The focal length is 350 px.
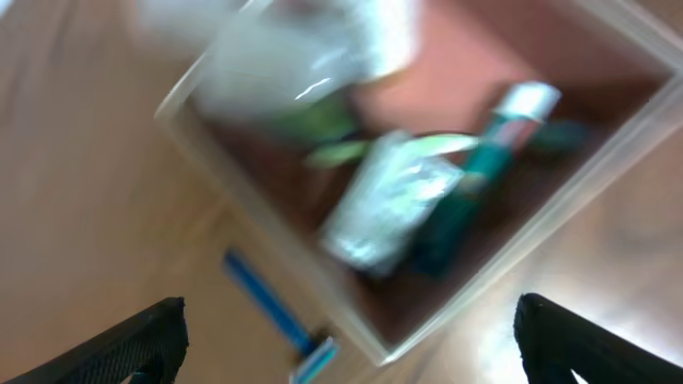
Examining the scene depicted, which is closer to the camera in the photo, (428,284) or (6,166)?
(428,284)

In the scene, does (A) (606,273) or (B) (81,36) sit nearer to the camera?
(A) (606,273)

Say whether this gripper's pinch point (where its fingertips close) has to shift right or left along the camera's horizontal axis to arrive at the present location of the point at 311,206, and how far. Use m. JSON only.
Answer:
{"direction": "left", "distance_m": 0.024}

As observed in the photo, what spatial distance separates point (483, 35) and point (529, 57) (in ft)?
0.121

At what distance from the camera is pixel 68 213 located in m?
0.319

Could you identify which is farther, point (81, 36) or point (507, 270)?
point (81, 36)

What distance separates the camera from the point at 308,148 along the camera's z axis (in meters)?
0.268

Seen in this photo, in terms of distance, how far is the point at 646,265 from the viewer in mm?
219

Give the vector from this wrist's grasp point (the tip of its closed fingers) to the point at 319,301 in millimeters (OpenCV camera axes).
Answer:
(-18, 48, 166)

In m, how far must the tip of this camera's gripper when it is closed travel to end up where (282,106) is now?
0.118

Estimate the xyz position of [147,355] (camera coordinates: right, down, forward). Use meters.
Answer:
(-0.045, 0.037, 0.078)

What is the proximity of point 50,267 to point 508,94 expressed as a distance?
16.48 inches

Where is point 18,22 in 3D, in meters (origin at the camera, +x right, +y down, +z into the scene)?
(-0.335, -0.175, 0.354)

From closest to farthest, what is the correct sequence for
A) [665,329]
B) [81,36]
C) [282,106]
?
1. [282,106]
2. [665,329]
3. [81,36]

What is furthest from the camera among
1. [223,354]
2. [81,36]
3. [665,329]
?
[81,36]

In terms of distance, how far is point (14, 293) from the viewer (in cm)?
32.4

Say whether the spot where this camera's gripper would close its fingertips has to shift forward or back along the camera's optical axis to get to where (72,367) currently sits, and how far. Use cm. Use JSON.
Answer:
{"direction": "back", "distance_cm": 3.6}

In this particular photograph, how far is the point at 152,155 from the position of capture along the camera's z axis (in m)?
0.305

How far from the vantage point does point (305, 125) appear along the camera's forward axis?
210 millimetres

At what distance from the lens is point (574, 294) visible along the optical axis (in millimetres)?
226

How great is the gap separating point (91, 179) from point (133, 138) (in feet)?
0.189

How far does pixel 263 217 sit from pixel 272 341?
13.0 centimetres

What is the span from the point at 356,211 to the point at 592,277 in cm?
16.0

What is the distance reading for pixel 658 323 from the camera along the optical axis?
215 millimetres

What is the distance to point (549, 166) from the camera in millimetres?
231

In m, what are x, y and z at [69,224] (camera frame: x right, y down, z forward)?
(-0.254, 0.030, 0.318)

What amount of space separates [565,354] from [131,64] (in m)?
0.379
